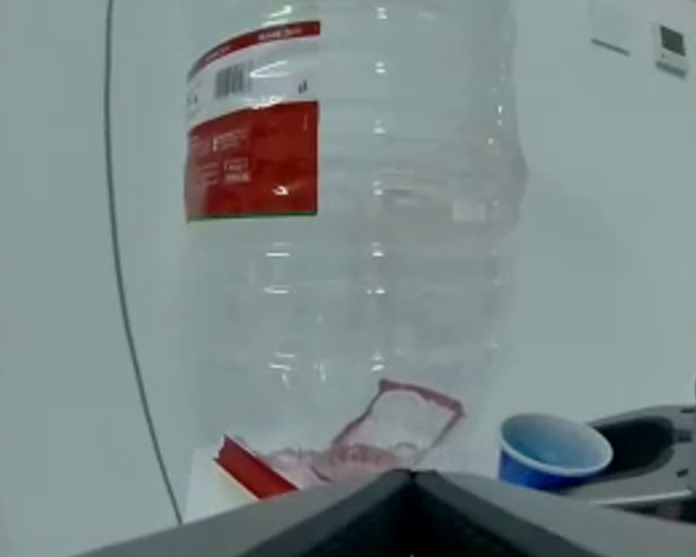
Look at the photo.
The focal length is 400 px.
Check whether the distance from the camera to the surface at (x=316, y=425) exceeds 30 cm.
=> No.
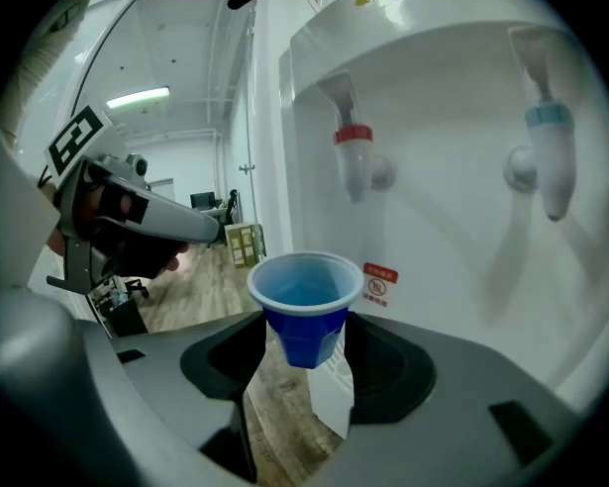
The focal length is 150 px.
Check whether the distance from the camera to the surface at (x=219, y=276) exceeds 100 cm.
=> Yes.
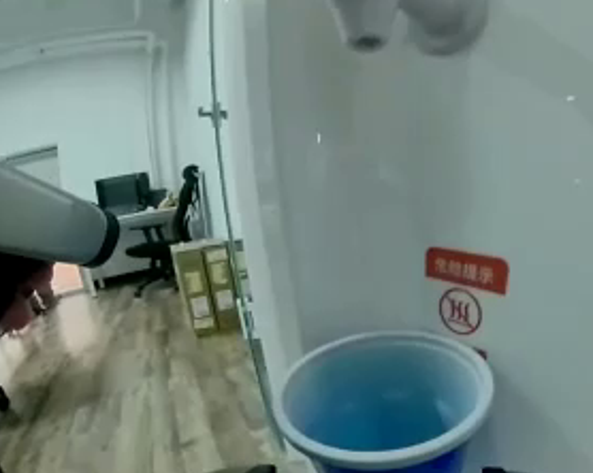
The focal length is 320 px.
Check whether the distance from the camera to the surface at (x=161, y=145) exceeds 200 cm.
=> Yes.
